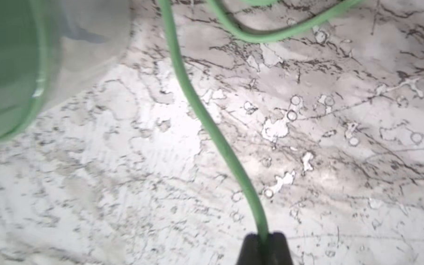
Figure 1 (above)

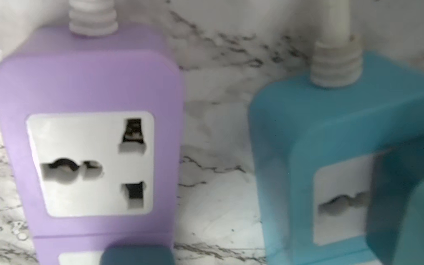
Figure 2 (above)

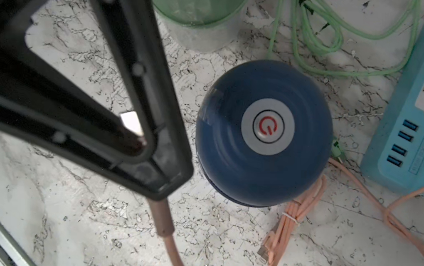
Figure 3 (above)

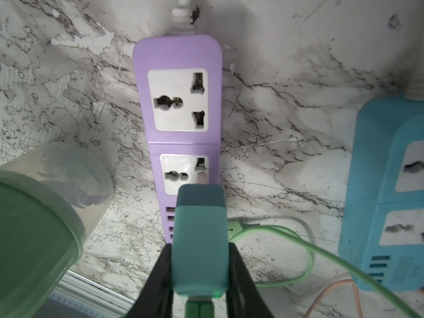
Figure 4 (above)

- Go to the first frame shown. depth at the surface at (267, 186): 18.0cm
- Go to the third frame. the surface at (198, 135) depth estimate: 16.8cm
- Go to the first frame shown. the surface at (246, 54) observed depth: 15.3cm
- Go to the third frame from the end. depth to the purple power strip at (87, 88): 6.4cm
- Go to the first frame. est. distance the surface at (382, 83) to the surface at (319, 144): 4.3cm
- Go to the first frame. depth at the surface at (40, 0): 11.0cm
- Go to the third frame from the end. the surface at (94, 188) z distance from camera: 7.5cm
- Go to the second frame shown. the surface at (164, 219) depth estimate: 8.6cm
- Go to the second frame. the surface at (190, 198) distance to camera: 11.9cm
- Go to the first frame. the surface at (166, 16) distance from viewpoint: 14.0cm
